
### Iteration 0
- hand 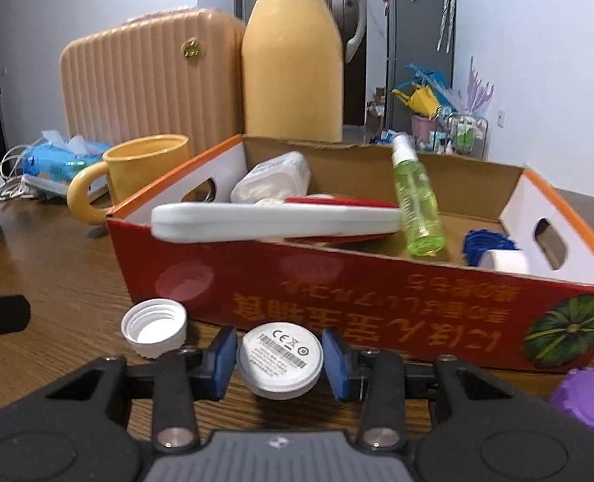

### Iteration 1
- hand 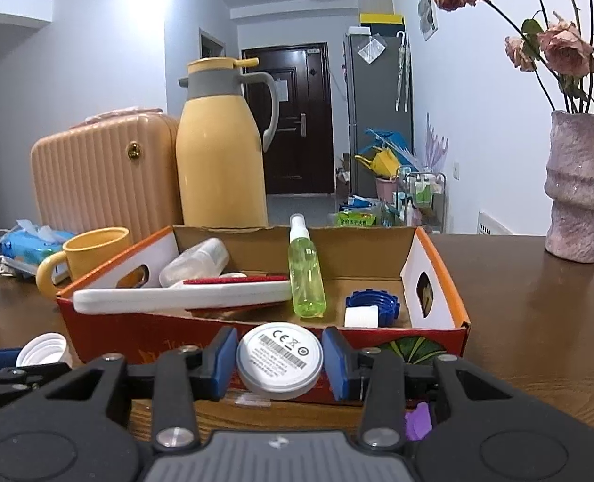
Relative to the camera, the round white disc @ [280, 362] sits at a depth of 129 mm.
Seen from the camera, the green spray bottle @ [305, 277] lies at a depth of 351 mm.
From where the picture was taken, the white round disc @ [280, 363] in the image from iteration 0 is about 130 mm away.
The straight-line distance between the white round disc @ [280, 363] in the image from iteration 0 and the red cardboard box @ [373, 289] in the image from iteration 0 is 62 mm.
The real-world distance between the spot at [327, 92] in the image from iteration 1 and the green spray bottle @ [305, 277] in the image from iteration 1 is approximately 4508 mm.
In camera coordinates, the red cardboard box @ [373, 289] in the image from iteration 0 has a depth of 168 mm.
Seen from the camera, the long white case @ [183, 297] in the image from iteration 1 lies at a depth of 259 mm.
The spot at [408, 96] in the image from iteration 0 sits 2445 mm from the camera.
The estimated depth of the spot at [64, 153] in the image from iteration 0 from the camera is 383 mm.
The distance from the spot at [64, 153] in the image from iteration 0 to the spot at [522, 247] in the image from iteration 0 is 548 mm.
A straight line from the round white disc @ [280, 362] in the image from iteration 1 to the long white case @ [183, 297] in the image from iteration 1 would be 154 mm long.
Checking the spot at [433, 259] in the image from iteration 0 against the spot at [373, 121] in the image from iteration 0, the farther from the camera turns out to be the spot at [373, 121] in the image from iteration 0.
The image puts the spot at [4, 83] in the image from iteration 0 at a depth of 2649 mm.
